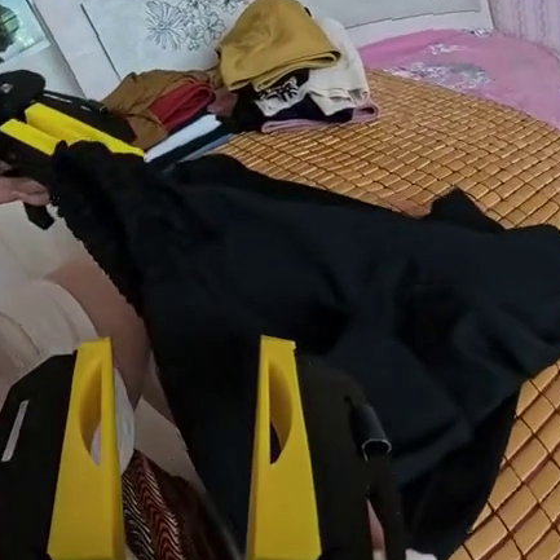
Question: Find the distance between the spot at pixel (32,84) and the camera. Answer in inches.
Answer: Roughly 7.9 inches.

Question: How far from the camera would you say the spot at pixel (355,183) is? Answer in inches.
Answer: I'd say 22.7 inches.

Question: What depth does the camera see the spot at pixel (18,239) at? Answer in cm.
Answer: Roughly 101.6 centimetres.

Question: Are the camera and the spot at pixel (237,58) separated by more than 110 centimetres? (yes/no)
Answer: no

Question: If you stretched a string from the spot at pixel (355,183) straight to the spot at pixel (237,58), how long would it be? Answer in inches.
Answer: 14.7 inches or so.

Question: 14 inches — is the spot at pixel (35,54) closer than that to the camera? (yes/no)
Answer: no

